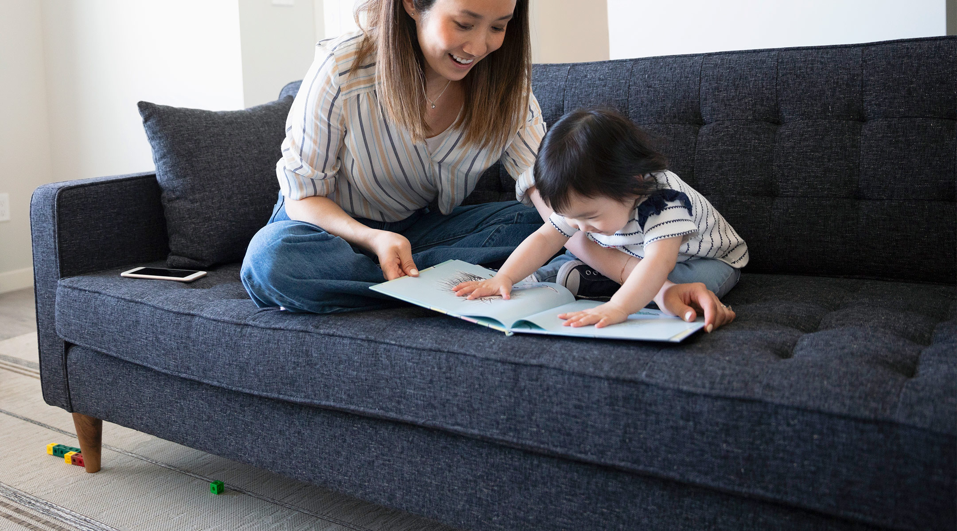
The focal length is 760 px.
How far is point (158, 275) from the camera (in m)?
1.49
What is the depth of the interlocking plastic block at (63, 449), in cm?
159.3
